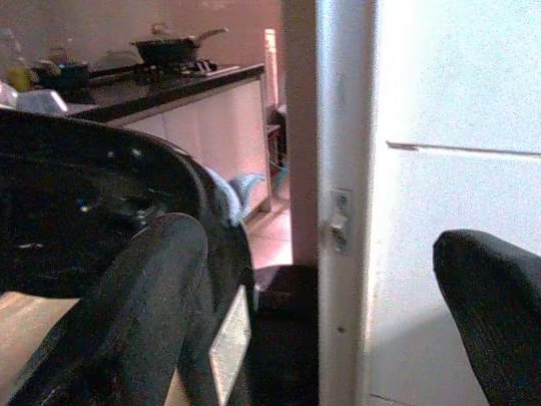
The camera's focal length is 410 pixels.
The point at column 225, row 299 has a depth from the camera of ten inches.
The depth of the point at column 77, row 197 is eleven inches.
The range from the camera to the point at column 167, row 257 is three inches.
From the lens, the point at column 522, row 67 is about ten inches away.
